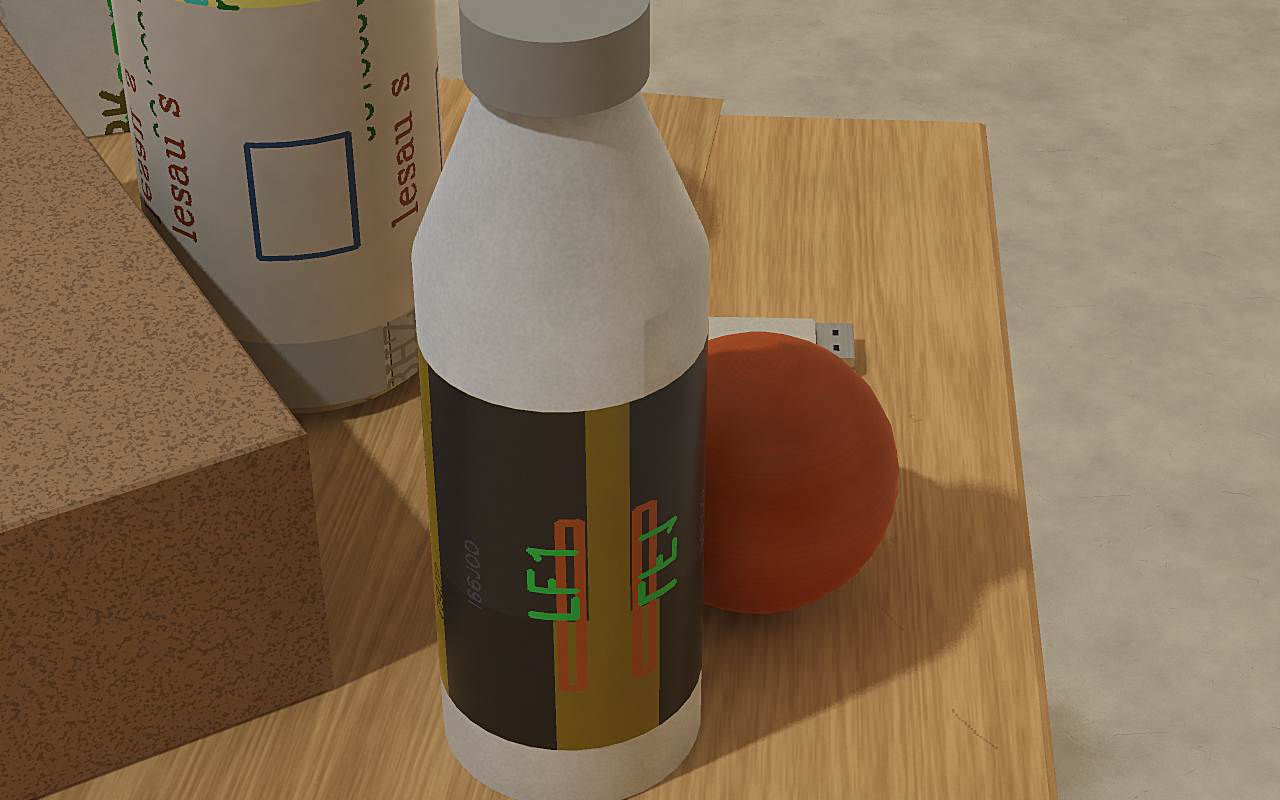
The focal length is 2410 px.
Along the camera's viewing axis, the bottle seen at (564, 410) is 395 mm out.
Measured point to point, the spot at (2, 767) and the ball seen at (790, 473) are 156 mm apart.
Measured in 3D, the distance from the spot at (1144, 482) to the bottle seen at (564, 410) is 1296 mm.
